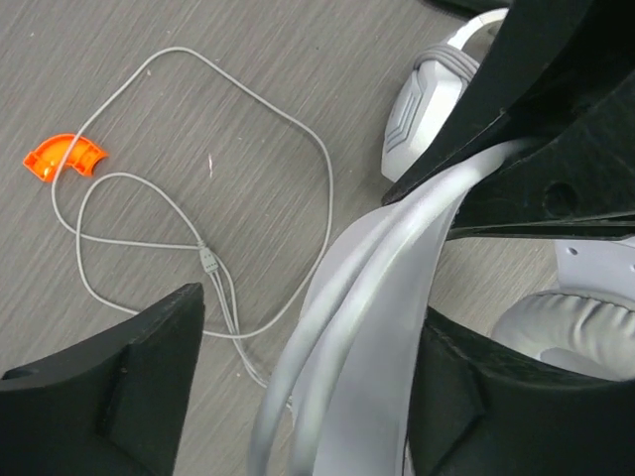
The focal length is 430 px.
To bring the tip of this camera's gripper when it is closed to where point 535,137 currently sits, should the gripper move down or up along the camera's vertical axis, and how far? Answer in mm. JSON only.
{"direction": "up", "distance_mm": 46}

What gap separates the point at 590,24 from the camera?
0.257 ft

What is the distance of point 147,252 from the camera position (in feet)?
1.480

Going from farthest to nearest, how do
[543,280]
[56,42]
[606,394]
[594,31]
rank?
1. [56,42]
2. [543,280]
3. [594,31]
4. [606,394]

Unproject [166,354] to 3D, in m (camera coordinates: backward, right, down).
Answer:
(-0.106, -0.038, 0.029)

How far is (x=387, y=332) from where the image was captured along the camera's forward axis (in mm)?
116

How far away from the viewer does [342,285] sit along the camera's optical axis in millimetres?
105

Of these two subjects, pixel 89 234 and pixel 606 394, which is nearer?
pixel 606 394

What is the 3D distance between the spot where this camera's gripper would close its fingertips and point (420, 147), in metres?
0.241

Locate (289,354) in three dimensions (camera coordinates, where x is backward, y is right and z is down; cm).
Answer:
(-10.3, -0.7, 2.8)

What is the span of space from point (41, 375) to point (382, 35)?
45.2 cm

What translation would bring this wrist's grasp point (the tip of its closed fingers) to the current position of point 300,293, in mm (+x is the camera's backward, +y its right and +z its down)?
(-292, -10, 38)

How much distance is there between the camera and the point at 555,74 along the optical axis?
0.092m

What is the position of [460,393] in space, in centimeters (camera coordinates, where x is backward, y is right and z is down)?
(-8.1, 2.7, 2.9)

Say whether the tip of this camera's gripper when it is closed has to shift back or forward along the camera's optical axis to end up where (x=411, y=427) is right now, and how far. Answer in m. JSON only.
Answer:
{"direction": "back", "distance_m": 0.033}

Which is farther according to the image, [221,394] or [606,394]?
[221,394]

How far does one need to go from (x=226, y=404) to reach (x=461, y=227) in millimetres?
385

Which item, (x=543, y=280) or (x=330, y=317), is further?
(x=543, y=280)

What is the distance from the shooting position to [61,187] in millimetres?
457

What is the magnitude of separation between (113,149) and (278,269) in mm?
222

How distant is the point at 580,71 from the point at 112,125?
46.5cm

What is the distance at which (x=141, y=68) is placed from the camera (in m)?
0.451

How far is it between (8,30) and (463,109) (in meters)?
0.557

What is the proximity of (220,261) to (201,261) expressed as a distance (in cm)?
1.9

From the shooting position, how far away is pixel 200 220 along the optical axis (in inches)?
17.66

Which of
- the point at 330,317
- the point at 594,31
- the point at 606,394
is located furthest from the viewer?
the point at 330,317

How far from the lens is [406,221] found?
0.105 m
